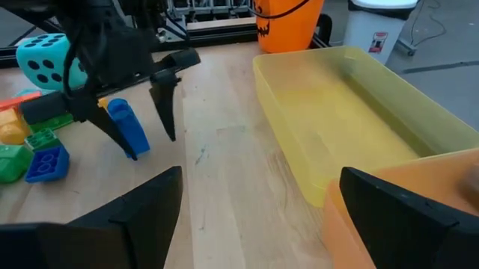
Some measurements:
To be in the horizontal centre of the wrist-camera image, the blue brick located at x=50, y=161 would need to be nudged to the right.
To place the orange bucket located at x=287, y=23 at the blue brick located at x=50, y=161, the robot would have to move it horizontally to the left in the image.
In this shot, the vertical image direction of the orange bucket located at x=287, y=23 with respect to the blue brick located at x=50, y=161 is up.
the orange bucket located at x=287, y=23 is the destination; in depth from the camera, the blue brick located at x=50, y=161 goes farther
